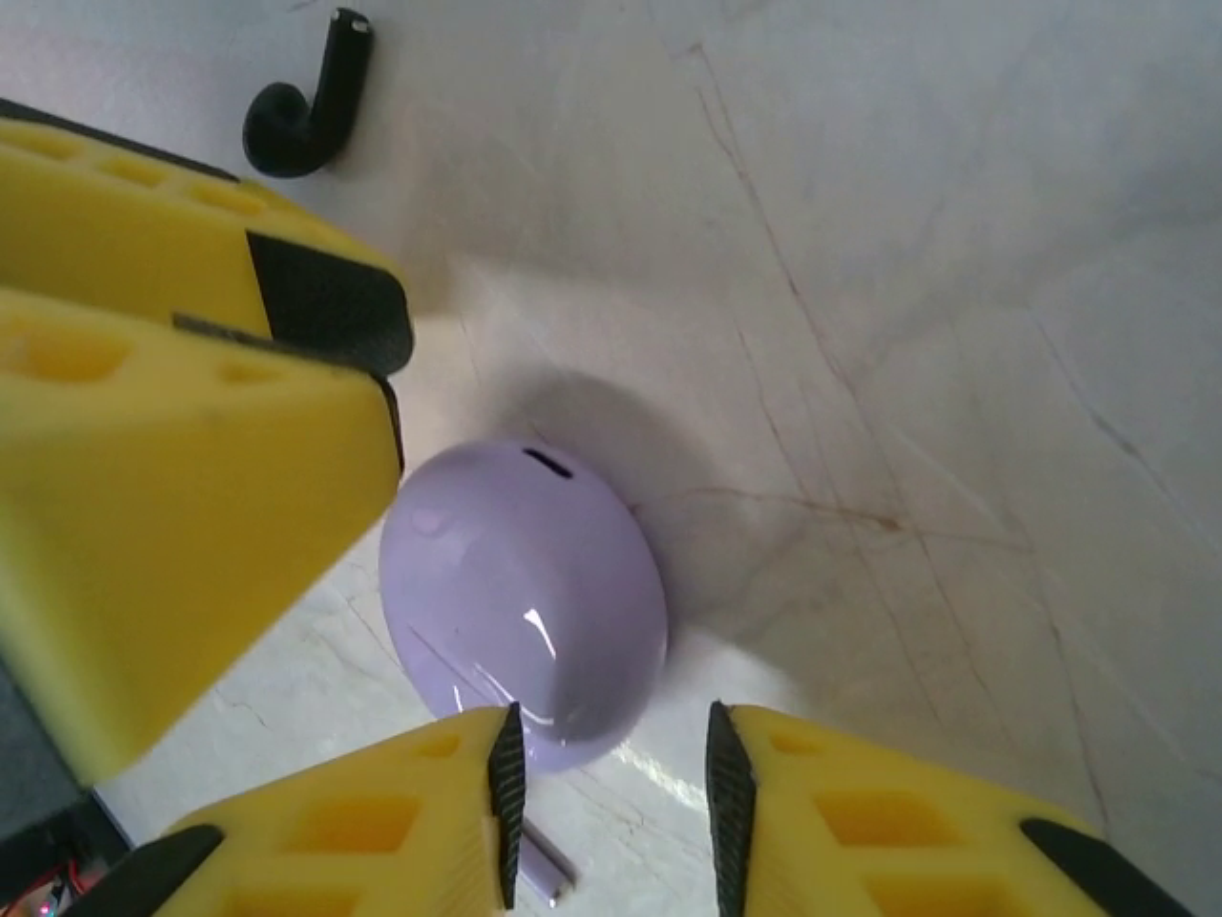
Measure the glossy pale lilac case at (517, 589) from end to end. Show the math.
Actual size ≈ 4.6 cm
Edge pixels: (448, 452), (599, 753)
Apparent size = √((599 − 448)² + (753 − 452)²) = 337 px
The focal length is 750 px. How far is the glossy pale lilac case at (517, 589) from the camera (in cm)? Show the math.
Distance from the camera = focal length × actual size ÷ apparent size = 750 × 4.6 ÷ 337 = 10.2 cm
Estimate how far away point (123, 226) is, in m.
0.095
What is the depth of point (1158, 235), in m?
0.063
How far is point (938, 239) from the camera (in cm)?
7.4
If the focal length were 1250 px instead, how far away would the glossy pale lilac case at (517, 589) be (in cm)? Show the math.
Distance from the camera = focal length × actual size ÷ apparent size = 1250 × 4.6 ÷ 337 = 17.1 cm
